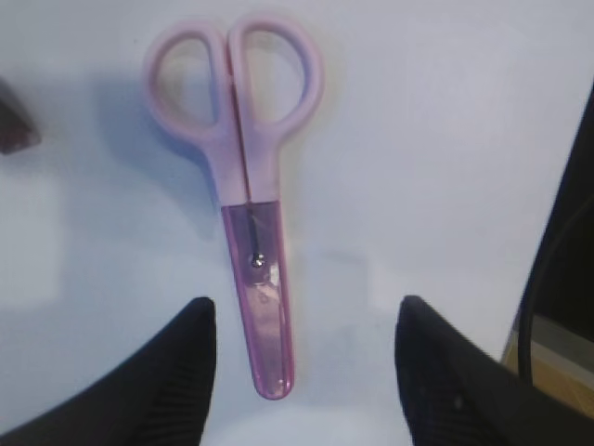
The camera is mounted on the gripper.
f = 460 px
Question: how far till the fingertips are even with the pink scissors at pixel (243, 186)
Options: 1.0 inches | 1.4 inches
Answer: 1.4 inches

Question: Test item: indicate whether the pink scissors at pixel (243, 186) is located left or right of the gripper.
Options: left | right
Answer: left

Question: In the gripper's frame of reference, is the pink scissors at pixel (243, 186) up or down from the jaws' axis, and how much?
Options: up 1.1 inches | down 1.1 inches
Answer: up 1.1 inches

